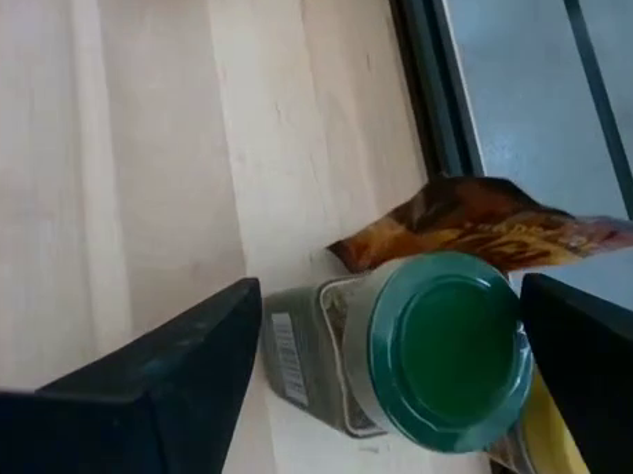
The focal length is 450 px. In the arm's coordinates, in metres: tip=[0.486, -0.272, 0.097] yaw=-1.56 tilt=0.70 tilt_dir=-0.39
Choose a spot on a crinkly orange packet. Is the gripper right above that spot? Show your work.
Crinkly orange packet: pixel (495, 226)
Spot straight below the gripper: (385, 299)
Gap right in the picture ≈ 0.028 m
Gap up in the picture ≈ 0.019 m
Picture right, in the arm's axes = (cos(yaw), sin(yaw)) = (cos(-1.56), sin(-1.56)) = (0.011, -1.000)
Picture up, in the arm's axes = (-sin(yaw), cos(yaw)) = (1.000, 0.011)
Move = gap right × picture right + gap up × picture up = 0.028 × (0.011, -1.000) + 0.019 × (1.000, 0.011) = (0.019, -0.028) m
Target = tip + move = (0.486, -0.272) + (0.019, -0.028) = (0.505, -0.300) m
Distance to move = √(0.019² + (-0.028)²) = 0.034 m
Lined up (within 0.02 m)? 0.034 ≥ 0.02, so no
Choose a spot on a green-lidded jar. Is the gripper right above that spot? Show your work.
Green-lidded jar: pixel (447, 350)
Spot straight below the gripper: (385, 299)
Gap right in the picture ≈ 0.008 m
Gap up in the picture ≈ -0.012 m
Picture right, in the arm's axes = (cos(yaw), sin(yaw)) = (cos(-1.56), sin(-1.56)) = (0.011, -1.000)
Picture up, in the arm's axes = (-sin(yaw), cos(yaw)) = (1.000, 0.011)
Move = gap right × picture right + gap up × picture up = 0.008 × (0.011, -1.000) + (-0.012) × (1.000, 0.011) = (-0.012, -0.008) m
Target = tip + move = (0.486, -0.272) + (-0.012, -0.008) = (0.474, -0.280) m
Distance to move = √((-0.012)² + (-0.008)²) = 0.014 m
Lined up (within 0.02 m)? 0.014 < 0.02, so yes
